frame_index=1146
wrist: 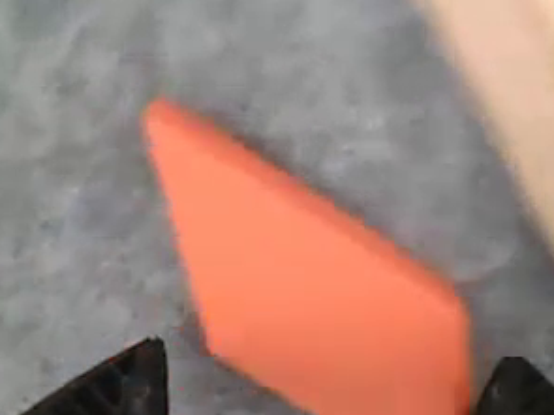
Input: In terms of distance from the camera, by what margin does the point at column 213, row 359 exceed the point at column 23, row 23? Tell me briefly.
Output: Roughly 2.3 centimeters farther from the camera.
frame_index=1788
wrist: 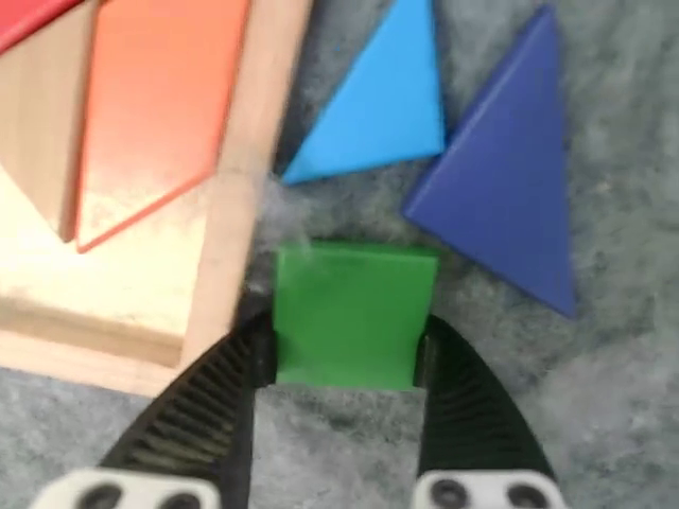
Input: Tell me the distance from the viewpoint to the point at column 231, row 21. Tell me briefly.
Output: Somewhere near 8.7 centimeters.
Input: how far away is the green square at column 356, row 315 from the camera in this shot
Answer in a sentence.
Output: I'd say 11.0 centimeters.
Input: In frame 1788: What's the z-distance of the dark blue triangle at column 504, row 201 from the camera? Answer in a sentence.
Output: The dark blue triangle at column 504, row 201 sits about 10.0 centimeters away.
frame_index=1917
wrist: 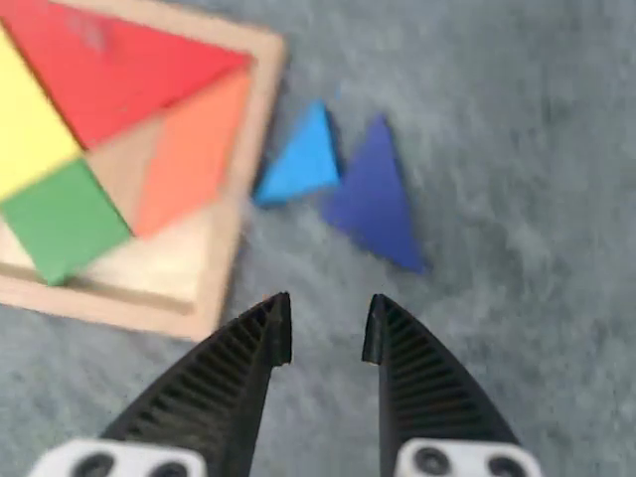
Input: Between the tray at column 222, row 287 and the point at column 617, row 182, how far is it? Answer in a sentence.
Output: I get 16.7 centimeters.
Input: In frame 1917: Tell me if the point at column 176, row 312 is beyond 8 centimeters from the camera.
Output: Yes.
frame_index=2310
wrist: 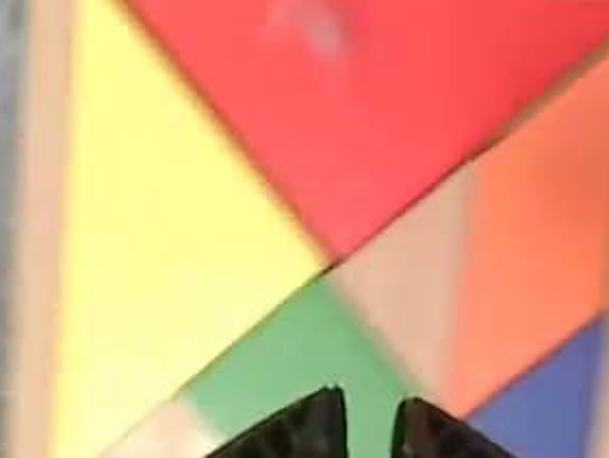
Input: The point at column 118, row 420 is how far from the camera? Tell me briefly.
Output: About 19.1 centimeters from the camera.
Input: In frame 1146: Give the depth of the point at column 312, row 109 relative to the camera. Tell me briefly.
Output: Roughly 10.8 centimeters from the viewpoint.
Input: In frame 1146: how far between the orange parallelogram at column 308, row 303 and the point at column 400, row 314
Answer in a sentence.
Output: The distance is about 1.2 centimeters.
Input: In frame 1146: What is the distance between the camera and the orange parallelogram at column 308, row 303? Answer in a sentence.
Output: I'd estimate 10.9 centimeters.
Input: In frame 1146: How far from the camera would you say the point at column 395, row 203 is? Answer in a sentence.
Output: It's about 11.4 centimeters away.
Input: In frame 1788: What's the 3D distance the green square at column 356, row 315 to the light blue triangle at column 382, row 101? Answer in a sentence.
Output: The distance is about 4.7 centimeters.
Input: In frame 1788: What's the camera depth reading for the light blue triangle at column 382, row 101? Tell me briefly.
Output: About 9.3 centimeters from the camera.
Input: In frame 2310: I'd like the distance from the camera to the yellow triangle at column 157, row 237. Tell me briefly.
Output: About 18.7 centimeters.
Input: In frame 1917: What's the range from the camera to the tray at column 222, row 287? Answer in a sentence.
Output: I'd estimate 16.9 centimeters.
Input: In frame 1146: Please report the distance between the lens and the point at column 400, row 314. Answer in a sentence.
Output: Its depth is about 11.1 centimeters.
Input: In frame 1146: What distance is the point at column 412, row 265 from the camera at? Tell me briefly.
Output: Estimated at 11.4 centimeters.
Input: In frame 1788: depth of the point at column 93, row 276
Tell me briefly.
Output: Roughly 11.2 centimeters.
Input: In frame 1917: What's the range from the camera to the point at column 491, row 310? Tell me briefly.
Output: About 18.7 centimeters from the camera.
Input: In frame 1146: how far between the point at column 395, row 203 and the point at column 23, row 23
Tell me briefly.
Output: About 5.2 centimeters apart.
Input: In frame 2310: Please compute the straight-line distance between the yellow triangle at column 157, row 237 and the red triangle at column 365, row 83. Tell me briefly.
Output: Somewhere around 4.9 centimeters.
